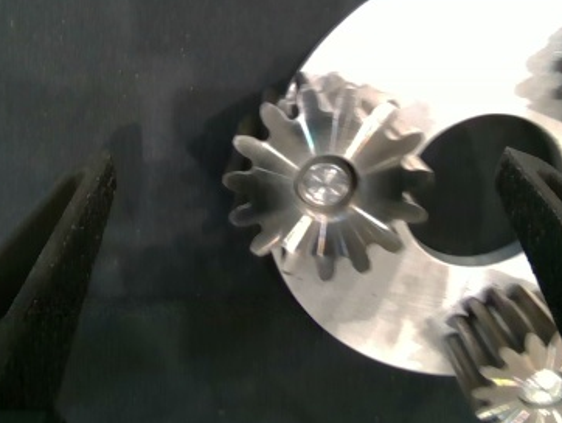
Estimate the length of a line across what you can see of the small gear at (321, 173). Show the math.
Physical span ≈ 4.9 cm
Edges: (234, 141), (425, 212)
Apparent span = √((425 − 234)² + (212 − 141)²) = 204 px
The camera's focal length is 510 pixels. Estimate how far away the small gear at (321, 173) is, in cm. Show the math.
Depth = focal length × physical span ÷ apparent span = 510 × 4.9 ÷ 204 = 12.2 cm
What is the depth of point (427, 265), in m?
0.164
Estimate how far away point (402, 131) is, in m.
0.120
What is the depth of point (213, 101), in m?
0.157
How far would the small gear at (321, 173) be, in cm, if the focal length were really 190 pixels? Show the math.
Depth = focal length × physical span ÷ apparent span = 190 × 4.9 ÷ 204 = 4.6 cm
